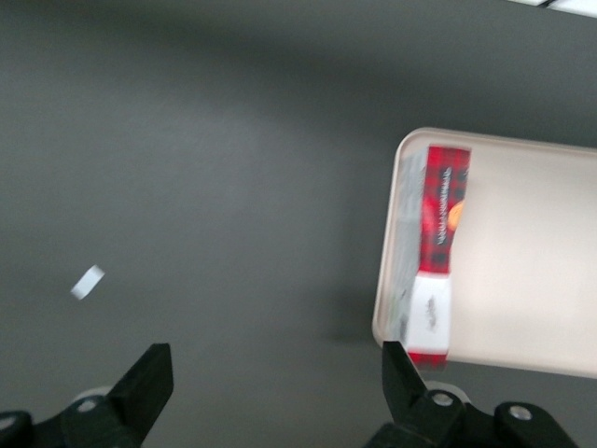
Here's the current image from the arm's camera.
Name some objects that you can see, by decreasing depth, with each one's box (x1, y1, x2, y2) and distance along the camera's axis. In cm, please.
1. small white paper piece: [71, 265, 104, 300], 44.3 cm
2. beige plastic tray: [373, 129, 597, 378], 44.0 cm
3. small white paper piece: [405, 273, 451, 355], 34.7 cm

